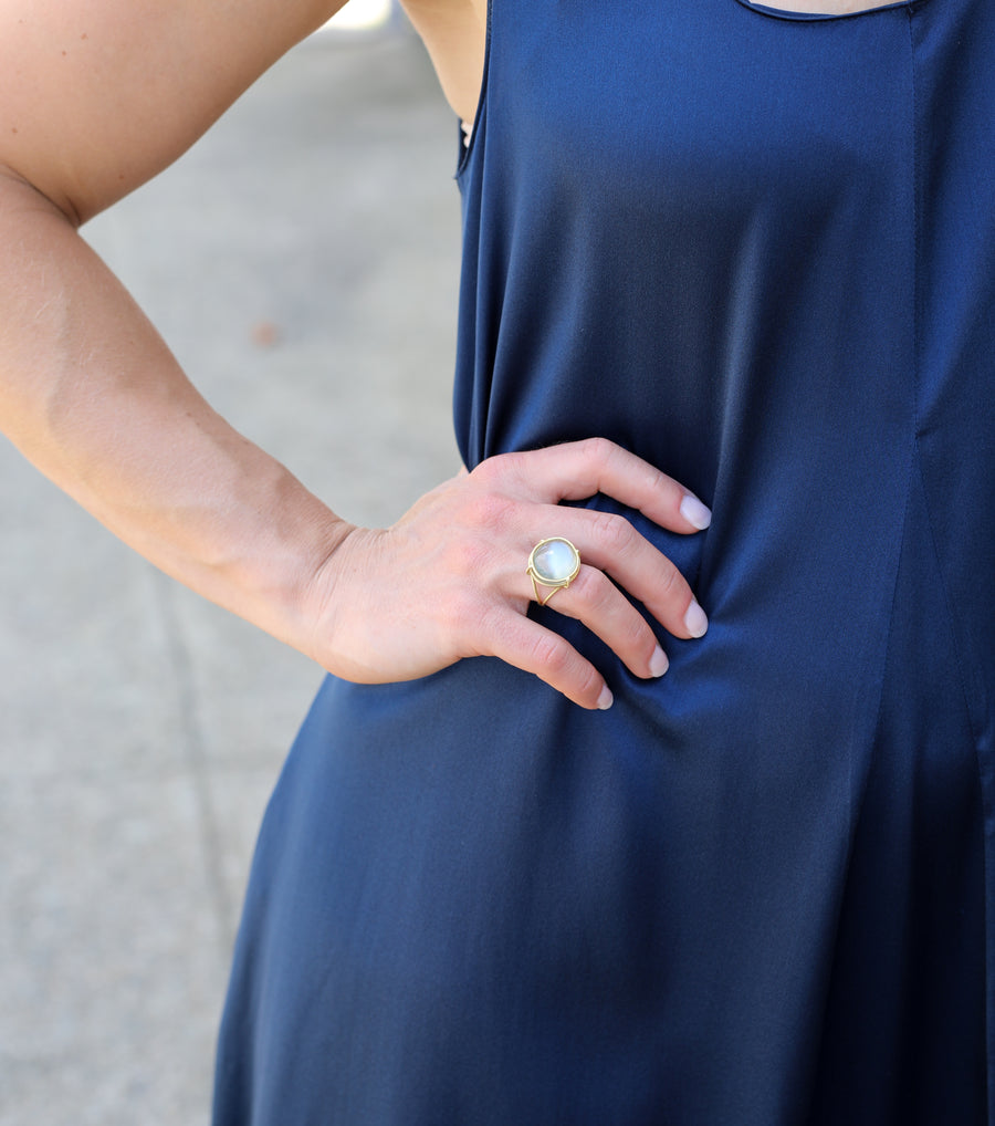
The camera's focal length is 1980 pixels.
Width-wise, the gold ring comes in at two centimetres.
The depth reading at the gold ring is seventy centimetres.
